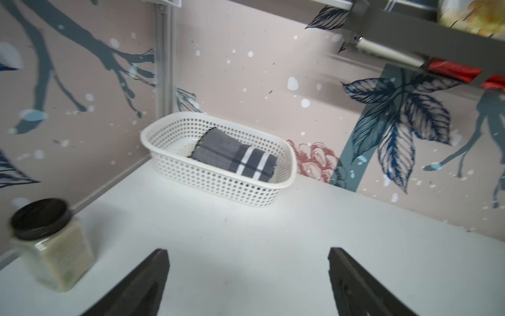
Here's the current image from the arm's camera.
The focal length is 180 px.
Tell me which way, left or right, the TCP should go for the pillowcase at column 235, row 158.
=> Left.
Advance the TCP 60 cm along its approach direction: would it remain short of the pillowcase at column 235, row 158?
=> No.
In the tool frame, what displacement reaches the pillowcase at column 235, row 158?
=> 3.8 cm to the left, then 12.0 cm down, then 32.8 cm forward.
